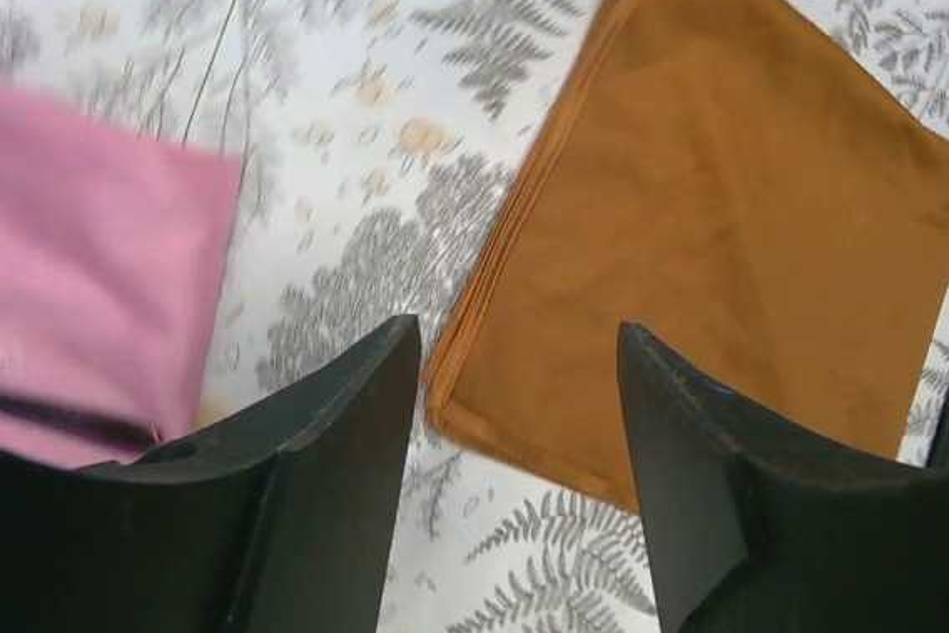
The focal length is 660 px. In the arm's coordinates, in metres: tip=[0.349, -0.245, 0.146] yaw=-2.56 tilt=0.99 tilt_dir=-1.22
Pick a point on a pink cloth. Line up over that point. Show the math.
Pink cloth: at (117, 219)
Where the gripper would land: (420, 321)
Gap right in the image ≈ -0.103 m
Gap up in the image ≈ 0.033 m
Image right, in the arm's axes = (cos(yaw), sin(yaw)) = (cos(-2.56), sin(-2.56)) = (-0.836, -0.549)
Image up, in the arm's axes = (-sin(yaw), cos(yaw)) = (0.549, -0.836)
Move = gap right × image right + gap up × image up = -0.103 × (-0.836, -0.549) + 0.033 × (0.549, -0.836) = (0.104, 0.029) m
New position = tip + move = (0.349, -0.245) + (0.104, 0.029) = (0.453, -0.216) m
Length of the move = √(0.104² + 0.029²) = 0.108 m
Lined up before moving (within 0.02 m)? 0.108 ≥ 0.02, so no
